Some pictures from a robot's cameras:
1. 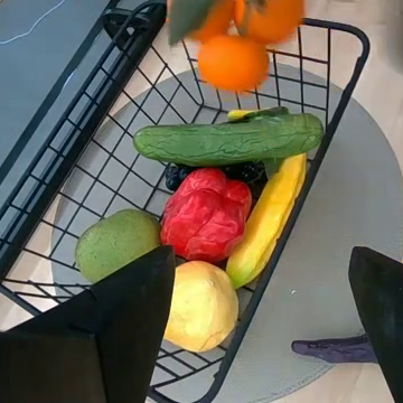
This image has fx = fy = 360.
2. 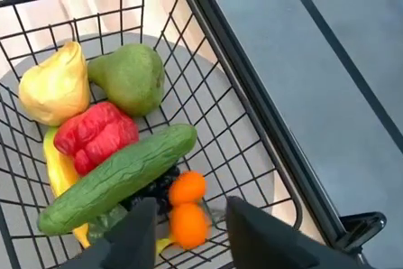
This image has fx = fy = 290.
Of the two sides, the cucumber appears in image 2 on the left.
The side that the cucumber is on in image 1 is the right.
